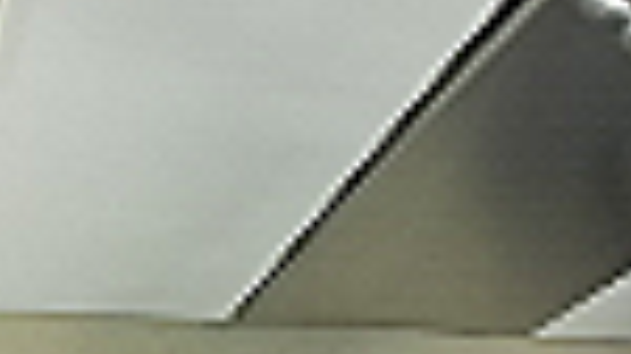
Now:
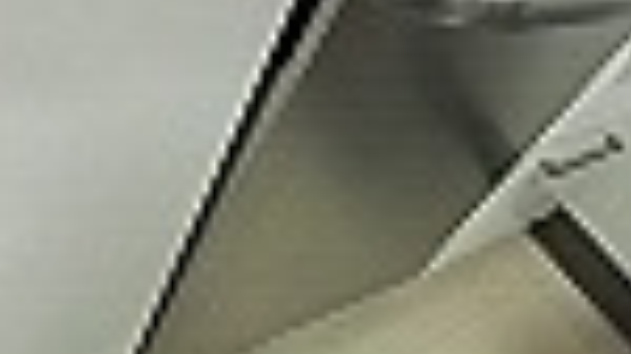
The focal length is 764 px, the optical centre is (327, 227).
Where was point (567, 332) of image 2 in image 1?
out of view
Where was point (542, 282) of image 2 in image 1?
out of view
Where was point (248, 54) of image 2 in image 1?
[465, 21]
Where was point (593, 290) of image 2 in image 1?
out of view
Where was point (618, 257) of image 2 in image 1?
out of view
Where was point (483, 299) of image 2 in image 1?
out of view
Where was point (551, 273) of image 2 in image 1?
out of view
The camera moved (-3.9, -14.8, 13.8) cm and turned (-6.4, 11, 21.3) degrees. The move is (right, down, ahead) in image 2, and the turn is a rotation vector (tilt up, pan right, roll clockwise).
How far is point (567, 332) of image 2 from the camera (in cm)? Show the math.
Match in image 1: out of view, so can't triangulate
Depth by eye ≈ 159.6 cm
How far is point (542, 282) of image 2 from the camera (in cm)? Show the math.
Match in image 1: out of view, so can't triangulate
Depth by eye ≈ 166.8 cm
